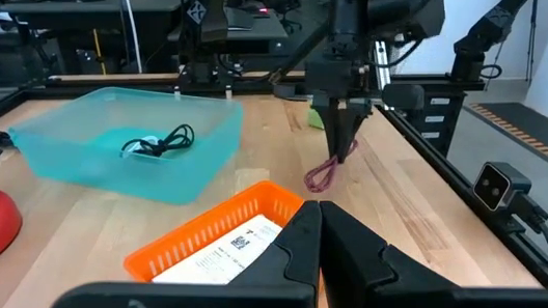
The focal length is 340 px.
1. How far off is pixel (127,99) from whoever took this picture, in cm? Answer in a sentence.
The distance between the lens and pixel (127,99) is 56.5 centimeters.
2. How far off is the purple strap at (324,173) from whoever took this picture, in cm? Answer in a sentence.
The distance between the lens and the purple strap at (324,173) is 46.4 centimeters.
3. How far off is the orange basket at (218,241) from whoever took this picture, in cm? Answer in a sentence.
The distance between the lens and the orange basket at (218,241) is 29.8 centimeters.
